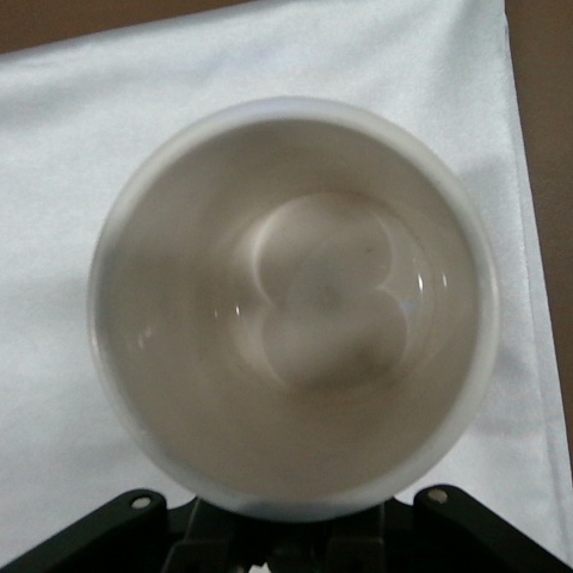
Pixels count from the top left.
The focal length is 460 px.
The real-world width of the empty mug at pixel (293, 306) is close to 9.6 cm.
